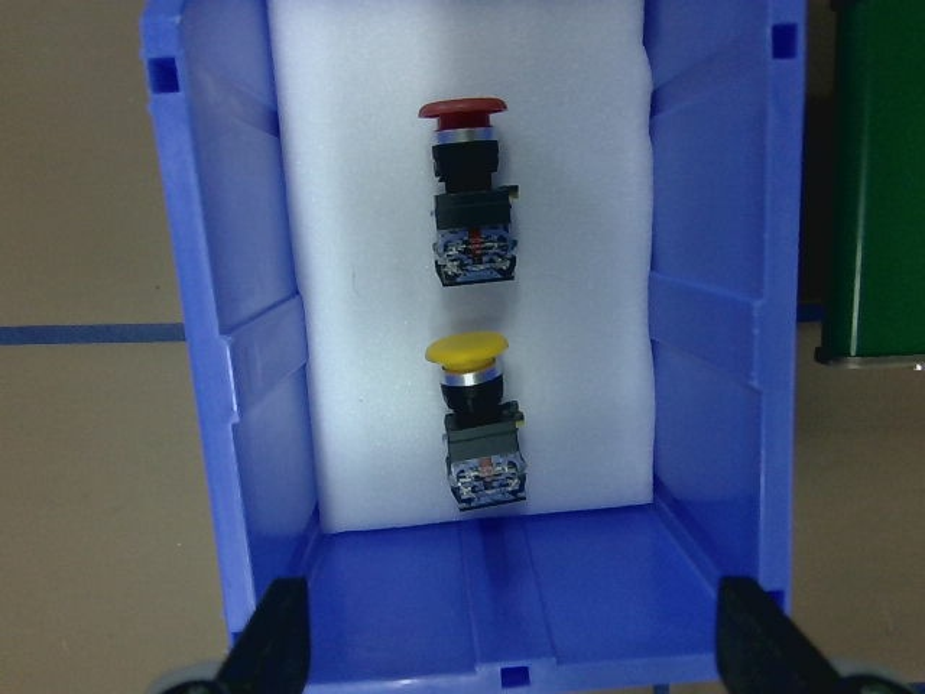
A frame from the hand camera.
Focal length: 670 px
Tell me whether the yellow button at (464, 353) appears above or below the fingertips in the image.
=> The yellow button at (464, 353) appears above the fingertips in the image.
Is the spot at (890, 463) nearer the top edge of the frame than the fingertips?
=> Yes.
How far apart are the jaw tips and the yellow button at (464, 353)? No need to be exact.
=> About 6 in straight-line.
